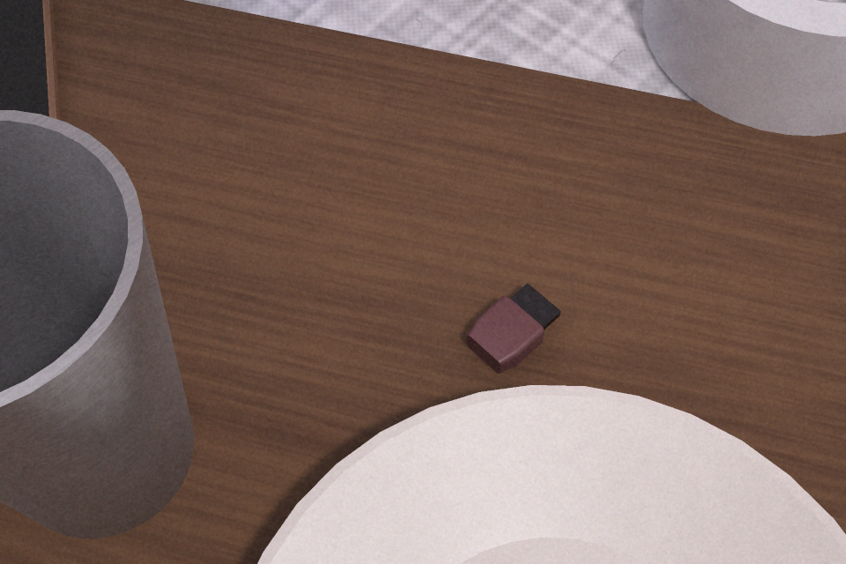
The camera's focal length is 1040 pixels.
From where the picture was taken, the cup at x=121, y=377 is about 220 mm away.
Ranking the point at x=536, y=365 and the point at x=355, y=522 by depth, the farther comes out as the point at x=536, y=365.
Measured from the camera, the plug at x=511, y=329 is 312 mm away.
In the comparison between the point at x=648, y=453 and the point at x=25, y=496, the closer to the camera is the point at x=25, y=496.
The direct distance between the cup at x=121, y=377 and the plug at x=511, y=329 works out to 129 mm.
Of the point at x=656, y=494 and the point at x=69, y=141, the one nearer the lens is the point at x=69, y=141.
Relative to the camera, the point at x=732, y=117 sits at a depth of 362 mm.
